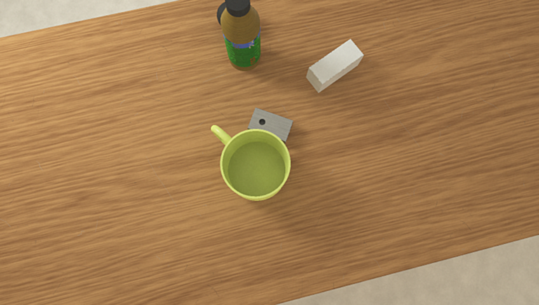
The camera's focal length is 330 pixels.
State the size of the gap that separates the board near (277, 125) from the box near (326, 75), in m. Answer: Around 0.065 meters
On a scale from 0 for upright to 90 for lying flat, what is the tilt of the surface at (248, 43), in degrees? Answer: Around 0 degrees
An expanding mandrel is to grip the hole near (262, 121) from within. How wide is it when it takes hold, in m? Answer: Around 0.010 meters
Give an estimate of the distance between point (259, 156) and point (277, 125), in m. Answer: Around 0.054 meters
